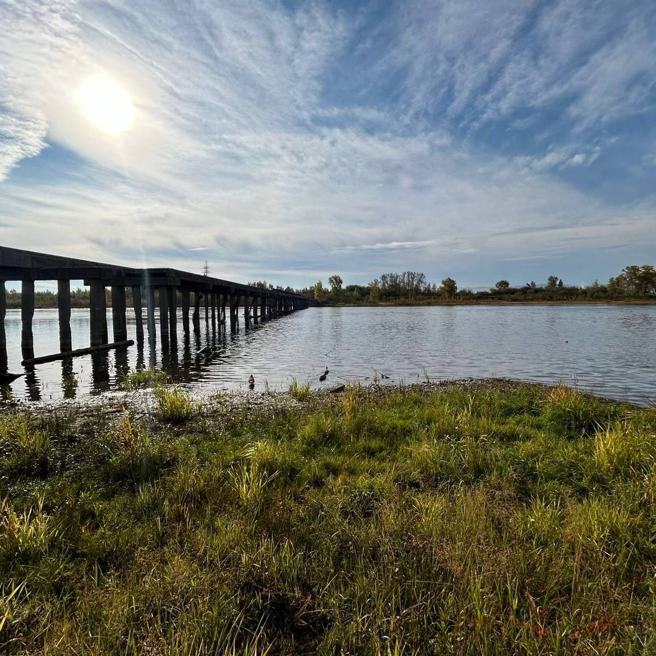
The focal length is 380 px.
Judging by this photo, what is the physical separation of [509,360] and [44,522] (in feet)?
63.3

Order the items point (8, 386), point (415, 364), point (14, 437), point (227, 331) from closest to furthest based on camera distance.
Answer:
point (14, 437) → point (8, 386) → point (415, 364) → point (227, 331)

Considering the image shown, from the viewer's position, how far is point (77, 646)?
2371 millimetres

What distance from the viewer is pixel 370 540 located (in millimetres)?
3486

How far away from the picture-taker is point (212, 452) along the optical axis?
633 cm

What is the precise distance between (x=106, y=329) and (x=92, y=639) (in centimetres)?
2313

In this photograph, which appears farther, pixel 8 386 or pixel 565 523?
pixel 8 386

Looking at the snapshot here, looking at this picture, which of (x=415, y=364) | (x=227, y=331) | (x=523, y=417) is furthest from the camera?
(x=227, y=331)

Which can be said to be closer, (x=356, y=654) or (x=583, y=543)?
(x=356, y=654)

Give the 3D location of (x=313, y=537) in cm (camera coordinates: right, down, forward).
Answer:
(-14, 203, 366)

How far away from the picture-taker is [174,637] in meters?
2.38

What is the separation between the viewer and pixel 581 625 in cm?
253

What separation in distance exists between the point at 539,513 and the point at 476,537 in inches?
36.6

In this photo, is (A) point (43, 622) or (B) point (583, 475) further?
(B) point (583, 475)

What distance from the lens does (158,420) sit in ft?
28.1

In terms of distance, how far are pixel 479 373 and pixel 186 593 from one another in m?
15.0

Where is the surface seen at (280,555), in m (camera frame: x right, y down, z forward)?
(-0.41, 1.93, 3.22)

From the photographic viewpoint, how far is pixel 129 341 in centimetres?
2488

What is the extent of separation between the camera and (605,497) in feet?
14.4

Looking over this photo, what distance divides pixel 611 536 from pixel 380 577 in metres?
2.25

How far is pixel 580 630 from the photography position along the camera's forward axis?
8.24ft

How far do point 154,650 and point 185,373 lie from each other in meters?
15.0

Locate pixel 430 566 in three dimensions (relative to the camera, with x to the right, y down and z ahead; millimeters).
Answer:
(852, 1980, 3148)
